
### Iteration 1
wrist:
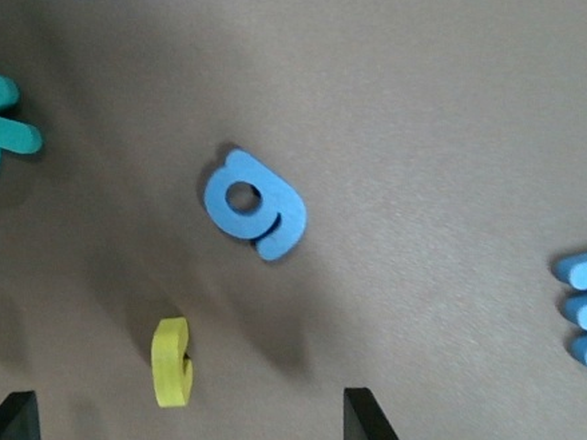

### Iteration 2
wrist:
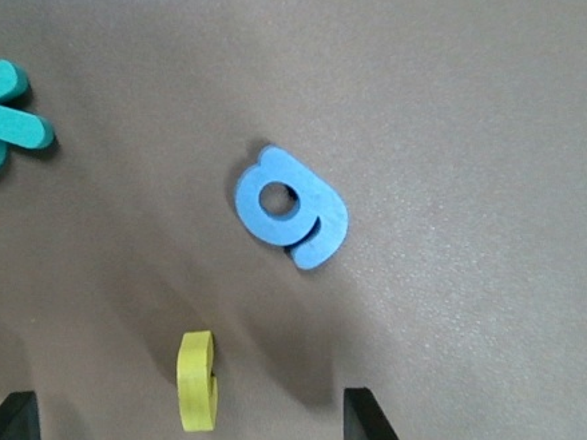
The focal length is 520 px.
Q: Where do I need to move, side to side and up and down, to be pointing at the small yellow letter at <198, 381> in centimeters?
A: 0.3 to the right, then 1.8 up
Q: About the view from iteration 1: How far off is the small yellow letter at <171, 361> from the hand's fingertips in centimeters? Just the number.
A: 2.2
